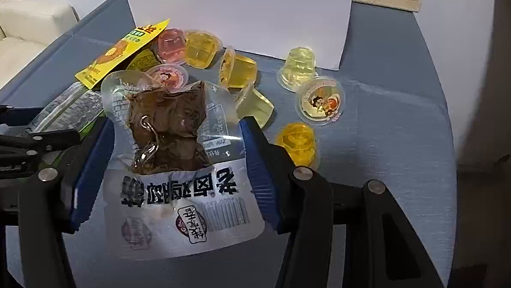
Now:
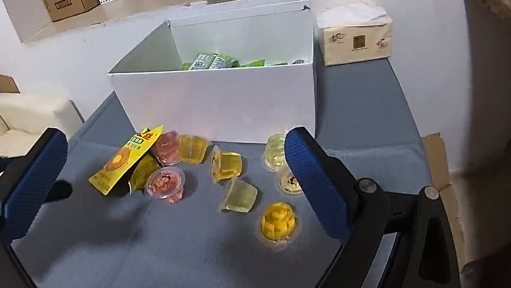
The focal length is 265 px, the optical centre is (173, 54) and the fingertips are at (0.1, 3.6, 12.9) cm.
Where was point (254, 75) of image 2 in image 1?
out of view
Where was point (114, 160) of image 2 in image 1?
[108, 52]
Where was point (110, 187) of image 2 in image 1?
[98, 80]
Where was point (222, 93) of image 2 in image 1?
out of view
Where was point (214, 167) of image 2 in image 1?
[223, 73]
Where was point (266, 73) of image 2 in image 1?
out of view
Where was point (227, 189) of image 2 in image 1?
[237, 98]
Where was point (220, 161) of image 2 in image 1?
[232, 66]
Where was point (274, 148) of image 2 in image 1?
[295, 64]
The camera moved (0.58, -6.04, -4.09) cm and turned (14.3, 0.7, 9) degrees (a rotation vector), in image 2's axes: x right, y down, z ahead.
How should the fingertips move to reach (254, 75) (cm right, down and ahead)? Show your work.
Same point in image 1: out of view, so can't triangulate
Depth: about 27.5 cm
Right of the camera: about 8.8 cm
Down from the camera: about 2.3 cm
Offset = (right, down, depth) - fingertips = (8.8, 2.3, 27.5) - (0.1, 3.6, 12.9) = (8.7, -1.3, 14.6) cm
Between the fingers? no
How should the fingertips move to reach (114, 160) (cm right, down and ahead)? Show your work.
Same point in image 1: (108, 52)
Lens distortion: too large to triangulate
Depth: about 34.6 cm
Right of the camera: about -8.2 cm
Down from the camera: about 14.9 cm
Offset = (right, down, depth) - fingertips = (-8.2, 14.9, 34.6) - (0.1, 3.6, 12.9) = (-8.3, 11.3, 21.7) cm
Between the fingers? no
